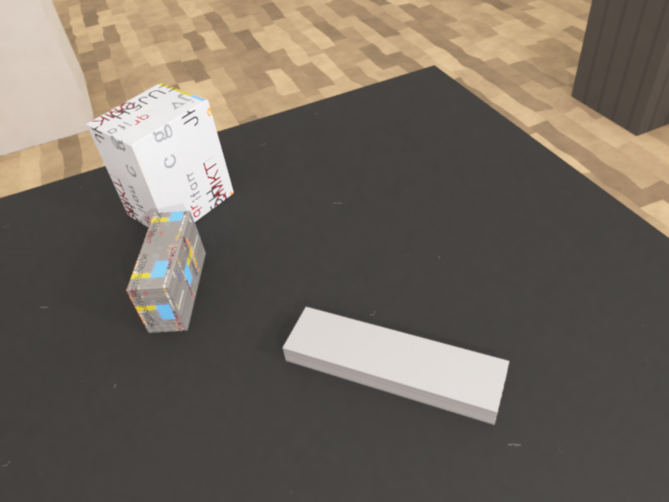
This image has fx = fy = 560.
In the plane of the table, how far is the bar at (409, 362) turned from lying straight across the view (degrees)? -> 23 degrees
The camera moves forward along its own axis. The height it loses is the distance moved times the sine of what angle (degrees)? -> 44 degrees
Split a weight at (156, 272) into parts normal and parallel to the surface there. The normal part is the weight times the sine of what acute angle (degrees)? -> 90 degrees
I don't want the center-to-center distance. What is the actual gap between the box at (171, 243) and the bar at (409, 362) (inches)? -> 2.9 inches
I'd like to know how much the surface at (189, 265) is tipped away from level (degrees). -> 90 degrees
